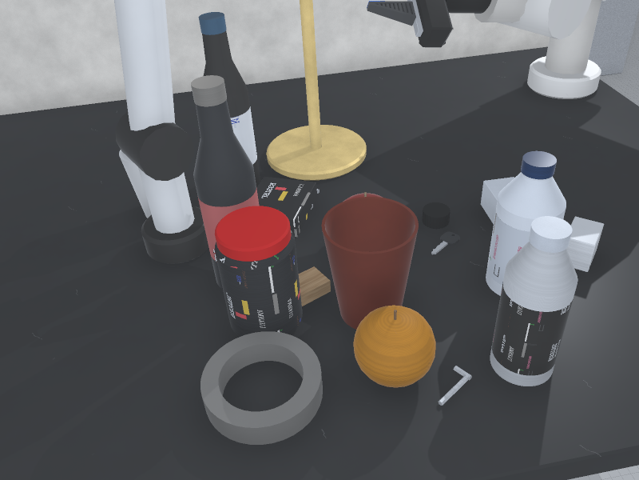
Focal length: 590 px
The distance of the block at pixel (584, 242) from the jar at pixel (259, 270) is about 35.0 centimetres.
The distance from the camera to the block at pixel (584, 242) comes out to 62.8 centimetres.
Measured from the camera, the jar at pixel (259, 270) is 52.7 centimetres away.
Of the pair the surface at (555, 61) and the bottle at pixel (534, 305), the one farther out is the surface at (555, 61).
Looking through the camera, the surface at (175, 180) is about 65.3 centimetres away.
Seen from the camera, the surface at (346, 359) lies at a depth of 56.8 centimetres.
